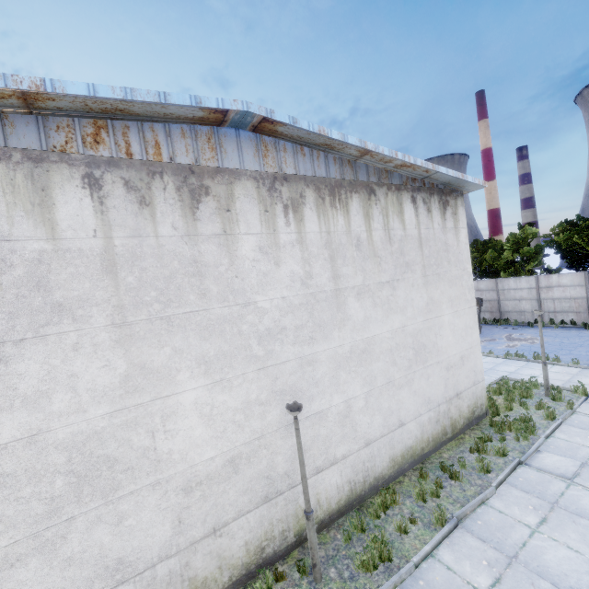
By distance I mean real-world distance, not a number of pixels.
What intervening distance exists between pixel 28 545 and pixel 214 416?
287cm

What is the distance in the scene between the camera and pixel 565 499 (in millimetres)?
6566

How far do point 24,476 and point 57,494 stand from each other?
52 cm

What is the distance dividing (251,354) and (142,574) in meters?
3.86

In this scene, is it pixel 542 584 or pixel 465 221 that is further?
pixel 465 221

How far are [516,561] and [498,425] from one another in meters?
4.66

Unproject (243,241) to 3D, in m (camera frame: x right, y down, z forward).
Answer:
(-1.03, -1.06, 5.92)

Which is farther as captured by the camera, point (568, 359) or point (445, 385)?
point (568, 359)

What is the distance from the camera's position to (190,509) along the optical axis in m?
5.18

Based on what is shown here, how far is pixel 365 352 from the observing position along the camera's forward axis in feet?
24.7

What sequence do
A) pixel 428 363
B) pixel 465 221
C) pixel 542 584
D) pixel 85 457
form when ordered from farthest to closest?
pixel 465 221
pixel 428 363
pixel 542 584
pixel 85 457

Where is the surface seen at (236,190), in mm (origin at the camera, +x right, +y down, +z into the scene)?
(-1167, -2087, 5883)

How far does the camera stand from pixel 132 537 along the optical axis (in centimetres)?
471

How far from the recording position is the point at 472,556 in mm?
5582

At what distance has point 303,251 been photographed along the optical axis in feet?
21.9

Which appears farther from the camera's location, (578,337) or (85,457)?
(578,337)

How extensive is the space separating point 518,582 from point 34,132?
10.5m

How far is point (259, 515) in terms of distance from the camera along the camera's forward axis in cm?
585

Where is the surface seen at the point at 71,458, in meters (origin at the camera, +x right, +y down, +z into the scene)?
(-3.30, 2.43, 4.35)

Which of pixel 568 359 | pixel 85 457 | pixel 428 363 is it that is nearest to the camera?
pixel 85 457

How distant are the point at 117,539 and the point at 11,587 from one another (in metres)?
1.23

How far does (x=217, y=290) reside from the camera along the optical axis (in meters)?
5.60

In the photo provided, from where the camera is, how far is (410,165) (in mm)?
8023
